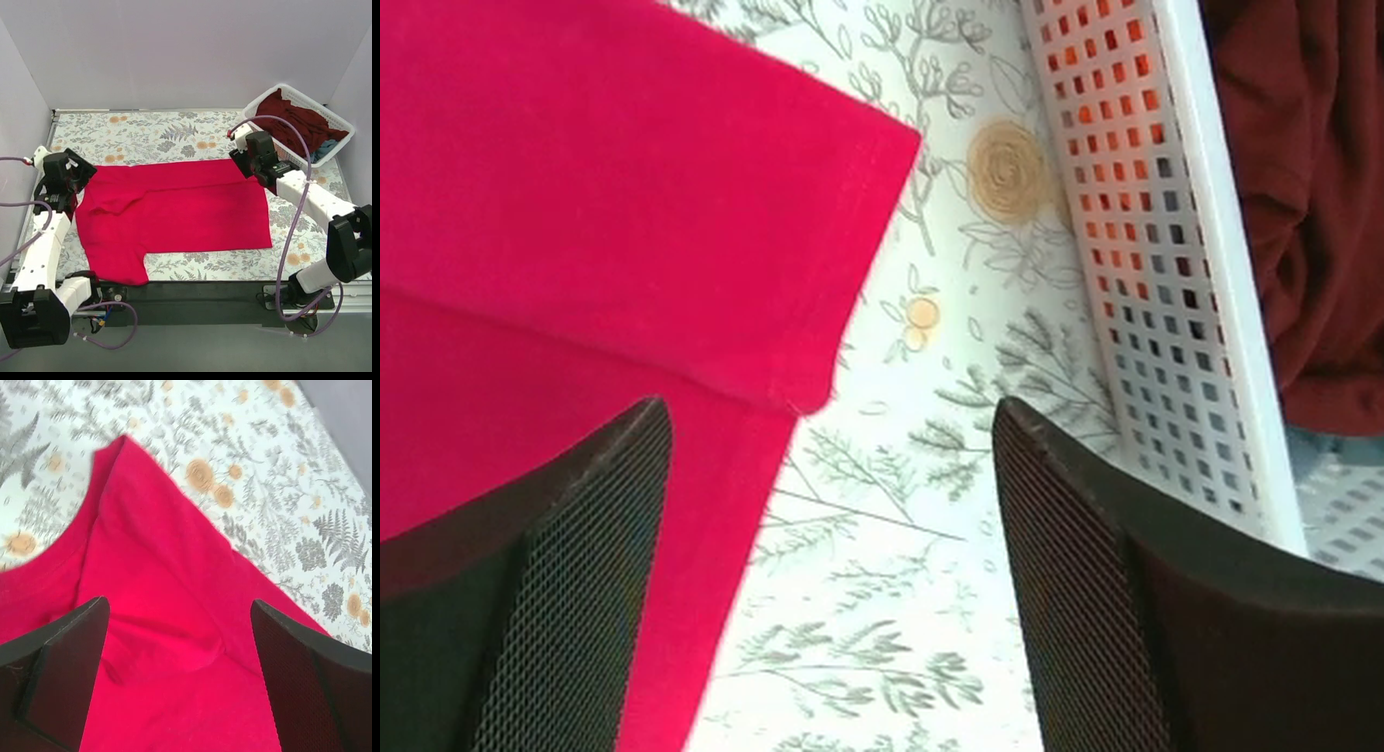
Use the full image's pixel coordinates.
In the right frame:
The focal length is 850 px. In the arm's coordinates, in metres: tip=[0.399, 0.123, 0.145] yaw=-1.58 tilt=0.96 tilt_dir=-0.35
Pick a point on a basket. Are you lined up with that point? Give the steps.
Basket: at (1153, 180)
Where the gripper would land, going straight down: (656, 372)
Gap right in the picture: about 0.138 m
Gap up in the picture: about 0.060 m
Picture right, in the arm's axes = (cos(yaw), sin(yaw)) = (cos(-1.58), sin(-1.58)) = (-0.009, -1.000)
Picture up, in the arm's axes = (-sin(yaw), cos(yaw)) = (1.000, -0.009)
Move = gap right * picture right + gap up * picture up = 0.138 * (-0.009, -1.000) + 0.060 * (1.000, -0.009) = (0.059, -0.139) m
Target = tip + move = (0.399, 0.123) + (0.059, -0.139) = (0.458, -0.016) m
Distance to move = sqrt(0.059^2 + (-0.139)^2) = 0.151 m
Lined up (within 0.02 m)? 0.151 >= 0.02, so no
